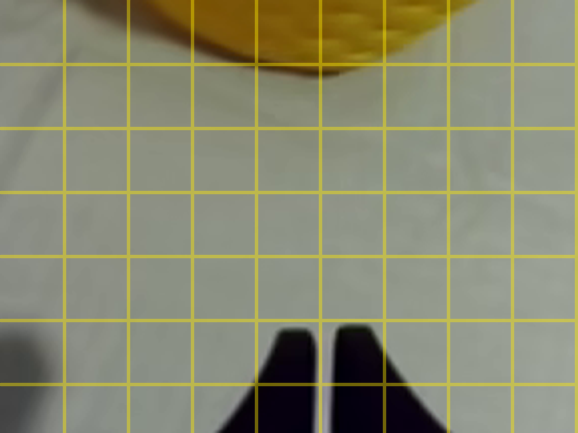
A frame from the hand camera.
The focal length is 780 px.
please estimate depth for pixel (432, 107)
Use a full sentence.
The image puts pixel (432, 107) at a depth of 37.3 cm.
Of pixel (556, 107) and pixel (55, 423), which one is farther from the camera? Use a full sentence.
Out of pixel (55, 423) and pixel (556, 107), the one further from the camera is pixel (556, 107).
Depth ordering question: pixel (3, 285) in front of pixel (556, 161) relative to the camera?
Yes.
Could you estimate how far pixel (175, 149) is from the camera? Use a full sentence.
In camera coordinates, pixel (175, 149) has a depth of 33.2 cm.
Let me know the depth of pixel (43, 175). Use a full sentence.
From the lens, pixel (43, 175) is about 31.3 cm away.
